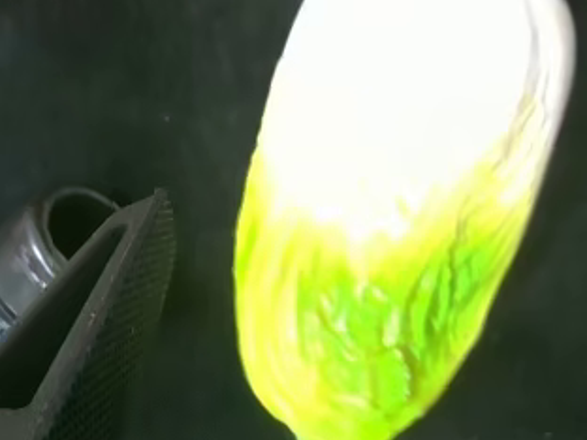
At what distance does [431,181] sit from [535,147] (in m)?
0.032

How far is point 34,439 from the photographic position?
0.247ft

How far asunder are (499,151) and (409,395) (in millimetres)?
76

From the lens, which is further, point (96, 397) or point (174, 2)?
point (174, 2)

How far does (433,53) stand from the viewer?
15.3cm

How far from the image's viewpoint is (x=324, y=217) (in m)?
0.168

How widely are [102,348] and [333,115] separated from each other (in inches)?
3.72

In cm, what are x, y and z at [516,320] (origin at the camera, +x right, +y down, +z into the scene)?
(8.6, 3.9, 22.7)

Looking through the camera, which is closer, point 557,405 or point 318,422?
point 318,422

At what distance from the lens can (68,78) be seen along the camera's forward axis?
22.9cm

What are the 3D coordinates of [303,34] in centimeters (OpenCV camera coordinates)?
(0.3, -5.0, 16.8)

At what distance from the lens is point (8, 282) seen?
0.203 meters

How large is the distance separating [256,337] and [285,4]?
11.1 centimetres

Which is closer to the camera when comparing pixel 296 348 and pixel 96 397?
pixel 96 397

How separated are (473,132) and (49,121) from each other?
15.7 centimetres

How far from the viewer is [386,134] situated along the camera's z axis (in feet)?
0.524

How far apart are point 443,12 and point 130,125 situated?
12.5 cm

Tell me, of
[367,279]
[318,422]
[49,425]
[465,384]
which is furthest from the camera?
[465,384]

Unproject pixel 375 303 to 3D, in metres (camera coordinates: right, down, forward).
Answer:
(0.023, 0.023, 0.167)

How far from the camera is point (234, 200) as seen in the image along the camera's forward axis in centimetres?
23.1

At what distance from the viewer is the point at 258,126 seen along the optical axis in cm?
22.2

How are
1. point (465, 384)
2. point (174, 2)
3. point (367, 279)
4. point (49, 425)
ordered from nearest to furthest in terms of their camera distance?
point (49, 425)
point (367, 279)
point (174, 2)
point (465, 384)

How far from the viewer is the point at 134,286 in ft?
0.348
